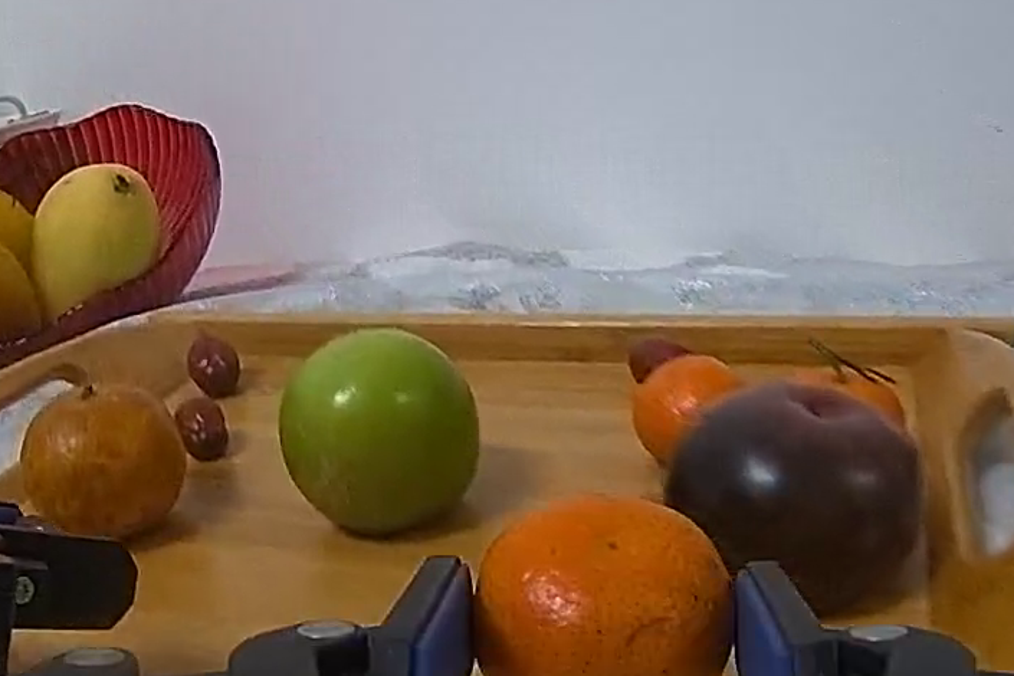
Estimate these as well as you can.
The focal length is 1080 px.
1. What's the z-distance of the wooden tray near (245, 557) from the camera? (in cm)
29.5 cm, roughly.
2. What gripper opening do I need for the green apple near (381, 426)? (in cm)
Around 5.7 cm across.
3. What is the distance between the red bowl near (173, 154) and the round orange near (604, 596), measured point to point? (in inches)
About 22.4 in apart.
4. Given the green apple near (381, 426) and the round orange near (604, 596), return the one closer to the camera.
The round orange is nearer the lens.
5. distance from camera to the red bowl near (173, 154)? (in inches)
Somewhere near 24.3 in.
